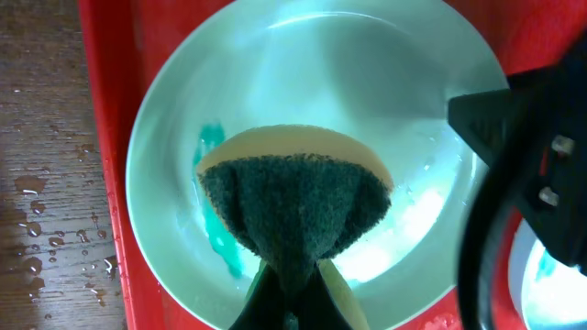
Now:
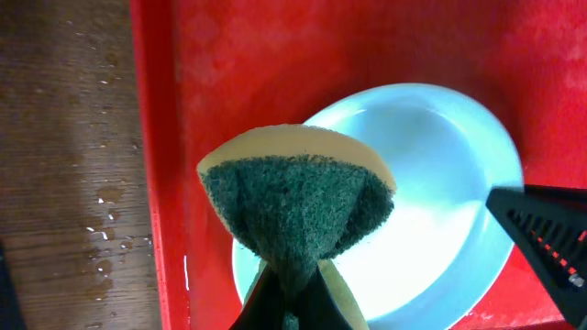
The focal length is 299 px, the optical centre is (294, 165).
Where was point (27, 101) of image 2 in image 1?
out of view
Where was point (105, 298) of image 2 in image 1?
[36, 299]
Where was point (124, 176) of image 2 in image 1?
[45, 164]
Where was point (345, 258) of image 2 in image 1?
hidden
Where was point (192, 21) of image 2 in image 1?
out of view
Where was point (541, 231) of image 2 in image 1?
moved
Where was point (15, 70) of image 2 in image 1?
out of view
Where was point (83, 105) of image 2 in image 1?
out of view
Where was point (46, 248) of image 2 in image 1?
out of view
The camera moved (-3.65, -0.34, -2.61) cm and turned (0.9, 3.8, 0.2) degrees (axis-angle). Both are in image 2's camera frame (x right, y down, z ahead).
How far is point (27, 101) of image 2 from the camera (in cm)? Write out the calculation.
Same point in image 1: out of view, so can't triangulate
Depth ≈ 13.9 cm
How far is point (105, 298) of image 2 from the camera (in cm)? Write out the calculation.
Same point in image 1: (36, 299)
Lens distortion: small
Corrected for the turn = (36, 299) rotated by (-0.9, -3.8, -0.2) degrees = (-2, 314)
Disparity in x = -2 - 105 = -107 px
Pixels from centre = -2 - 294 = -296 px
Depth = (focal length × move right - pixels from centre × move ahead) / disparity = (299 × (-3.65) - (-296) × (-2.61)) / (-107) = (-1091.35 - 772.56) / (-107) = -1863.91 / (-107) = 17.4 cm
